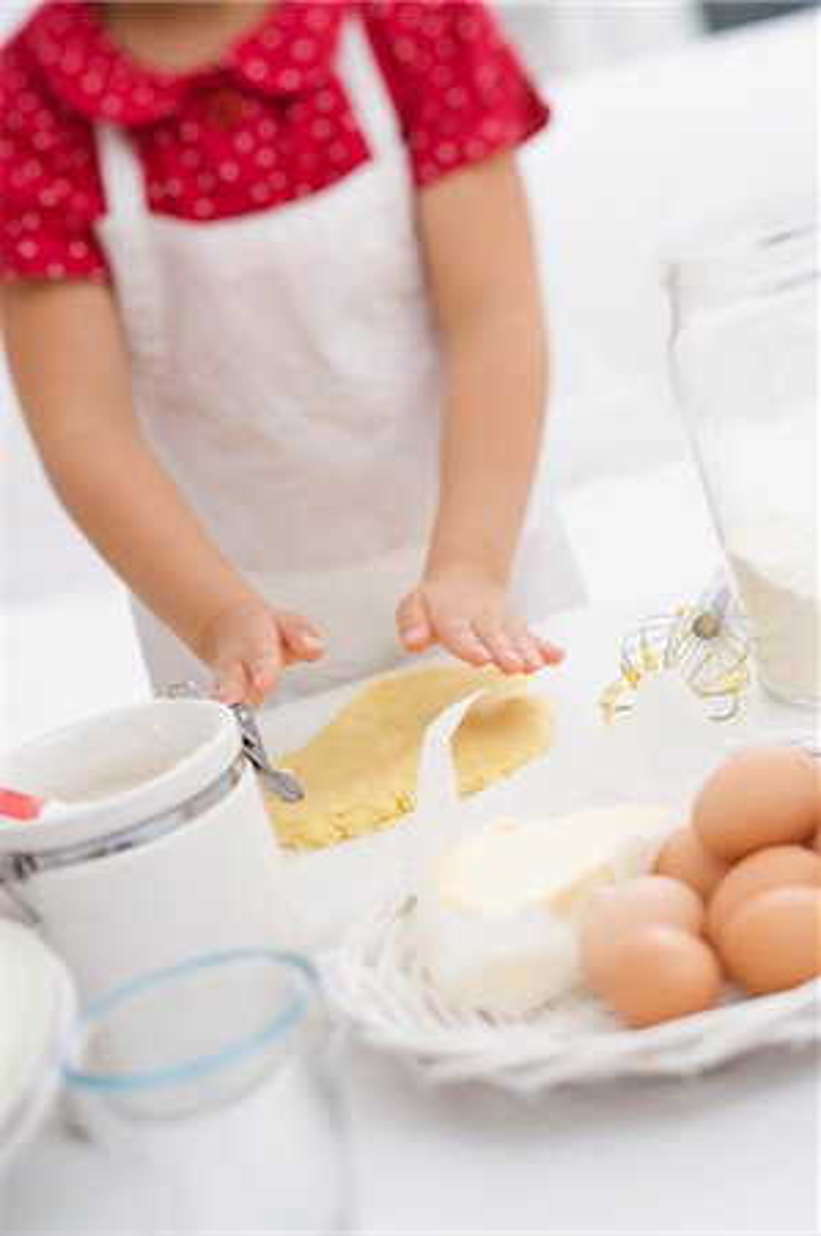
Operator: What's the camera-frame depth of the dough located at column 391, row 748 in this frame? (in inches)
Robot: 60.2 inches
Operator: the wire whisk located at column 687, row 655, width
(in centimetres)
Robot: 6.4 centimetres
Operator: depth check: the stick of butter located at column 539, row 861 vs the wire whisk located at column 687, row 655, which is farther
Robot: the wire whisk
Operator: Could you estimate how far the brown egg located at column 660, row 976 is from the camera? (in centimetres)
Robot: 110.9 centimetres
